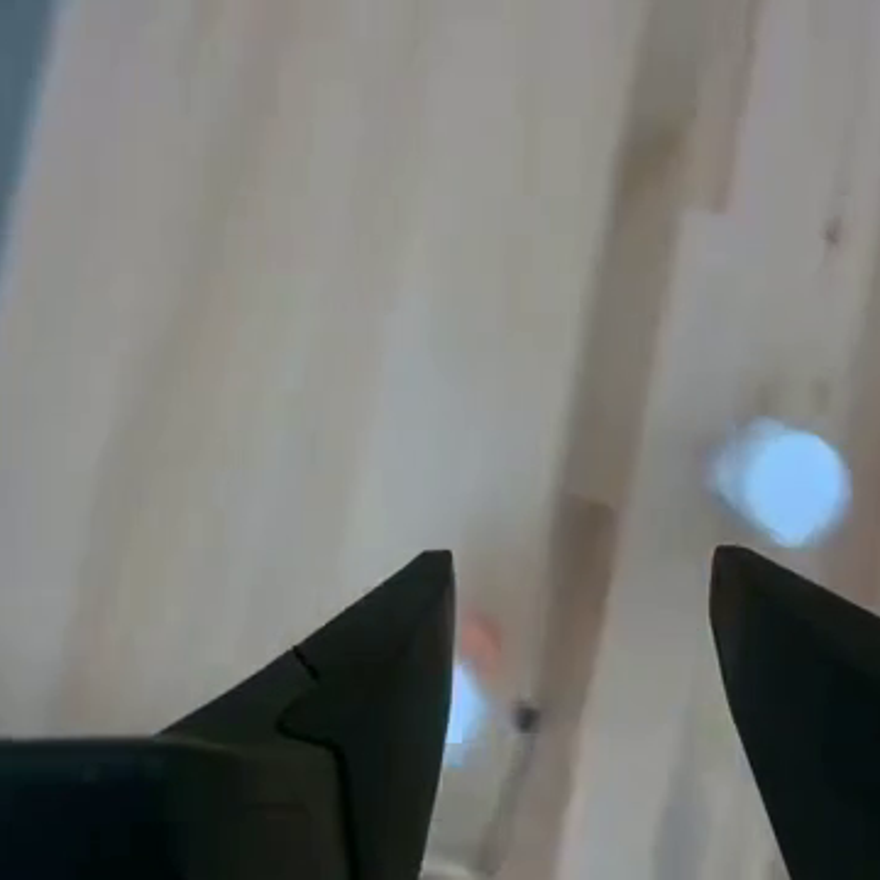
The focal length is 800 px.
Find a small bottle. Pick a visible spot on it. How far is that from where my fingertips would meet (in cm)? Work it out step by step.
Where the fingertips would meet: at (582, 587), depth ≈ 11.0 cm
Small bottle: at (776, 475), depth ≈ 29.4 cm
Ahead = object depth − fingertip depth = 29.4 − 11.0 = 18.4 cm
Right of the fingertips ≈ 8.9 cm
Down from the fingertips ≈ -0.9 cm
Total distance = √(ahead² + right² + down²) = √(18.4² + 8.9² + (-0.9)²) = 20.5 cm
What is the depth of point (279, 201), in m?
0.25
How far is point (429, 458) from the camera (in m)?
0.24
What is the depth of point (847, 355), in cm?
37.4
